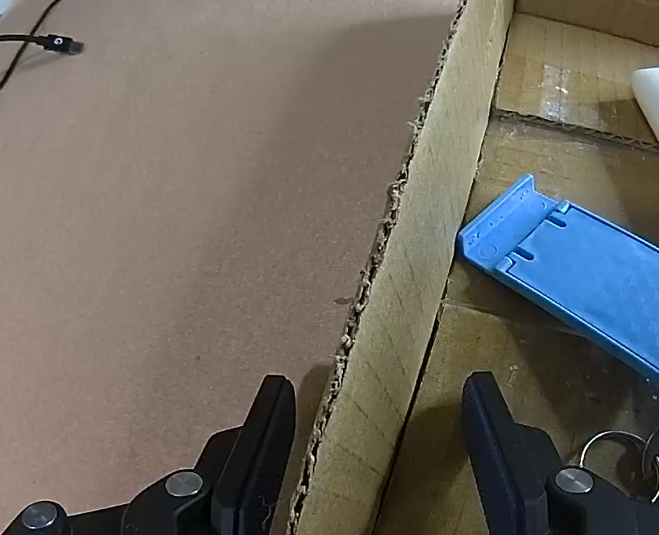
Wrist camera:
1. Which sits closer to the camera, point (544, 158) or the blue phone stand near (599, 272), in this frame?
A) the blue phone stand near (599, 272) B) point (544, 158)
A
2. How far away from the viewer does point (476, 235) sit?
A) 30.8 cm B) 6.9 cm C) 14.6 cm
C
3. Is point (655, 452) nearer than 20 cm to the camera or not?
A) Yes B) No
A
4. For point (451, 99) and point (242, 296), whose distance to the camera is larger?
A) point (242, 296) B) point (451, 99)
A
5. dist point (524, 447) to the blue phone stand near (599, 272)?
A) 10.0 cm B) 15.8 cm C) 6.4 cm
C
6. If I'm looking through this camera, how far away is point (560, 17)?
A) 39.6 cm B) 77.6 cm C) 20.2 cm D) 10.3 cm
C
